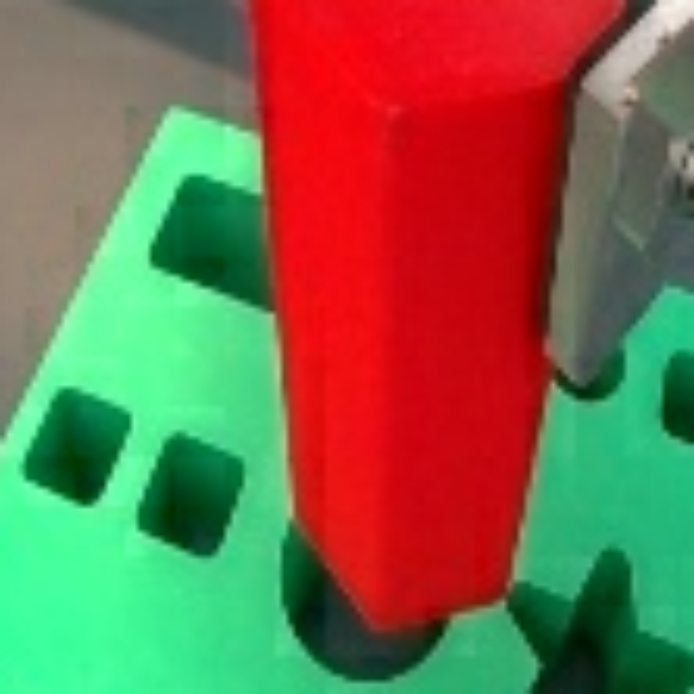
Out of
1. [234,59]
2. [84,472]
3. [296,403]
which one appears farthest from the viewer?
[234,59]

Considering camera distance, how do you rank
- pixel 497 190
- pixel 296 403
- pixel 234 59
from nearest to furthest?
pixel 497 190 → pixel 296 403 → pixel 234 59

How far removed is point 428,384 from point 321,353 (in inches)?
0.72

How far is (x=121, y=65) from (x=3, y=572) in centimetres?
21.8

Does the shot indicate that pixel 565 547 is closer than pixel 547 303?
No

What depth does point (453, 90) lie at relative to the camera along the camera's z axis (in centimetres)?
11.4

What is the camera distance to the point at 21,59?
45.4 centimetres

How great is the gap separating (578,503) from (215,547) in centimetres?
12.4

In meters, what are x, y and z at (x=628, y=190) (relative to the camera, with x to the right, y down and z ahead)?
(0.033, -0.014, 0.112)

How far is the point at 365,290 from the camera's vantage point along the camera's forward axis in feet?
0.448

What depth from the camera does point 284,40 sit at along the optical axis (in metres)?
0.125

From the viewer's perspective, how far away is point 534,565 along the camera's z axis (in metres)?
0.287

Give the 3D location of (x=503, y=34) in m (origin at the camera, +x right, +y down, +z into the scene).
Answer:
(0.019, -0.029, 0.118)

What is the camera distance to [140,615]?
0.283 meters

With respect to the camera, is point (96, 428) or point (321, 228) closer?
point (321, 228)

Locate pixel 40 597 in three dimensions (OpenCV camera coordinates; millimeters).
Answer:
(-88, 54, 286)

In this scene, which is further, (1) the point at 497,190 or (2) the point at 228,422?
(2) the point at 228,422

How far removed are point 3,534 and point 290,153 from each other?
19.5cm

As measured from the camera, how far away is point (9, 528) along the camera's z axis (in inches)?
11.64

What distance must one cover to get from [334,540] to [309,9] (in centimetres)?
8.7

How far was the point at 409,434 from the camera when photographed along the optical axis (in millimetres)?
154

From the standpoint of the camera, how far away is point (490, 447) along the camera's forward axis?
6.32 inches
